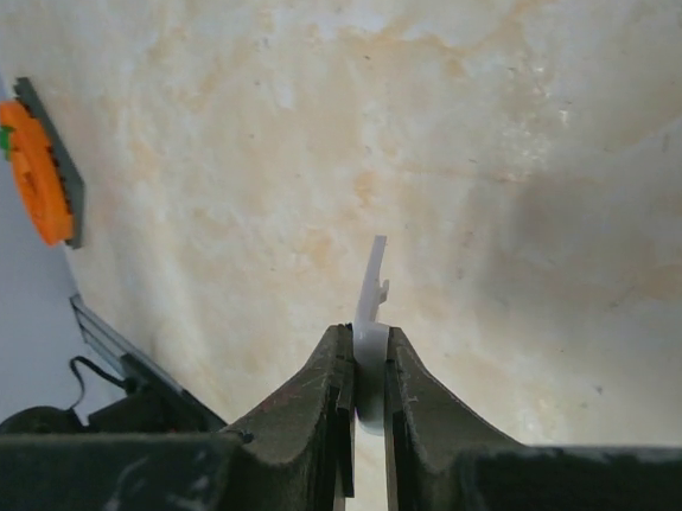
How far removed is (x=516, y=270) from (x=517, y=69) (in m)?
0.058

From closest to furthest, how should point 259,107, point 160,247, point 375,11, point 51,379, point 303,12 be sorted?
point 375,11, point 303,12, point 259,107, point 160,247, point 51,379

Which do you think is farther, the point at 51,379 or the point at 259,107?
the point at 51,379

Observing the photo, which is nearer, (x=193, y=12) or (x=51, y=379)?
(x=193, y=12)

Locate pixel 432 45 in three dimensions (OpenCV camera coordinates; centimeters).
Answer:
(2.7, -6.2, 15.0)

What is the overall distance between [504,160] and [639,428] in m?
0.085

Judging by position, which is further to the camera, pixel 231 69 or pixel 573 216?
pixel 231 69

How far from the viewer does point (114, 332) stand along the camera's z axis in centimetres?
61.7

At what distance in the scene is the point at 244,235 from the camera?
281 mm

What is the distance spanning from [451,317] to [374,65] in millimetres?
90

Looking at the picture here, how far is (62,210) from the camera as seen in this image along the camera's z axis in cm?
51.3

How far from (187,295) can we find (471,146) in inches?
11.06

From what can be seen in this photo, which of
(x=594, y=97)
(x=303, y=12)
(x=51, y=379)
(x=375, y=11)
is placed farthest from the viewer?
(x=51, y=379)

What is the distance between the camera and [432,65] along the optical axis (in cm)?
15.2

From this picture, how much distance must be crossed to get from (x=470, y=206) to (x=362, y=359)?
6.4 cm

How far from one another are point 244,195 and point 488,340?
0.492ft

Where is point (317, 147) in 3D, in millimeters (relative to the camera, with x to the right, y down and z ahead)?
(-9, -43, 208)

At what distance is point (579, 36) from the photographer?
117 millimetres

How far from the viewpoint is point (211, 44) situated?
9.58 inches

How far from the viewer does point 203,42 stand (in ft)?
0.813

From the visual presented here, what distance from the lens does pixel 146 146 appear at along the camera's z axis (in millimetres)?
347

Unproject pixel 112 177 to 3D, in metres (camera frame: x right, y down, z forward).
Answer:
(-0.181, -0.062, 0.424)

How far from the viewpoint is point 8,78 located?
57.7 cm
